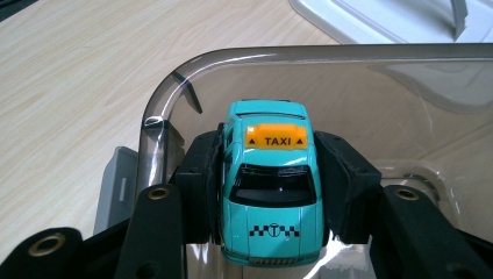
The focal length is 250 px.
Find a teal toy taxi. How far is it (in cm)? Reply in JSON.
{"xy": [270, 192], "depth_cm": 8.4}
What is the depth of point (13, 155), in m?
0.223
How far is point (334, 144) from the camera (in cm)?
9.1
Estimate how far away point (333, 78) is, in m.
0.119
